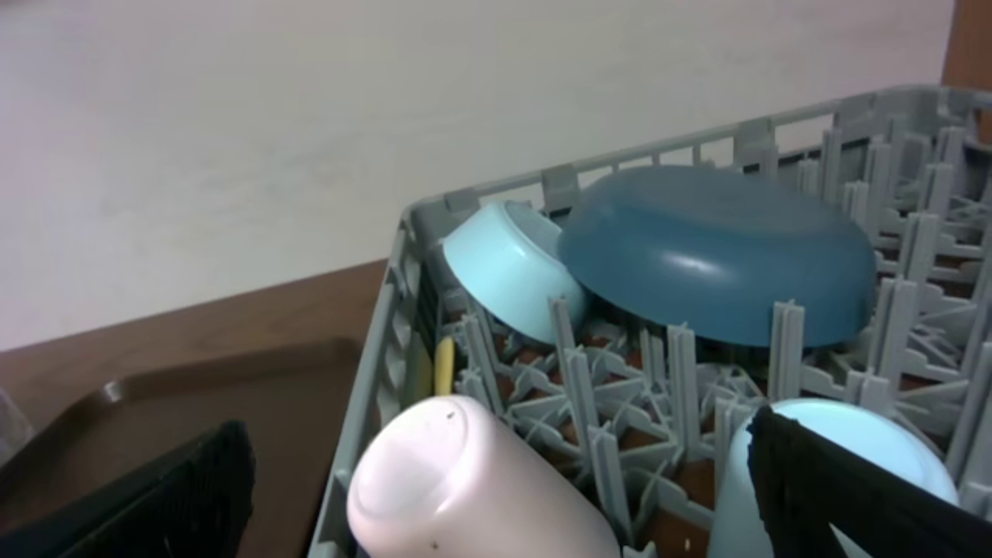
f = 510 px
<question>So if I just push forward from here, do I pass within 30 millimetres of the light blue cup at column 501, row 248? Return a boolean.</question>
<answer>False</answer>
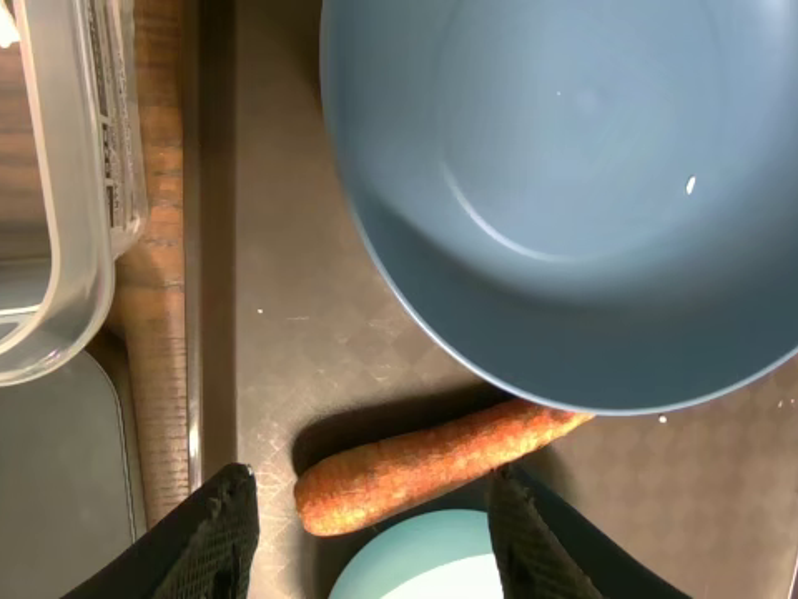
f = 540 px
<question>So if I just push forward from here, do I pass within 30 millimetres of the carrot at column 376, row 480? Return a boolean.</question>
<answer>False</answer>
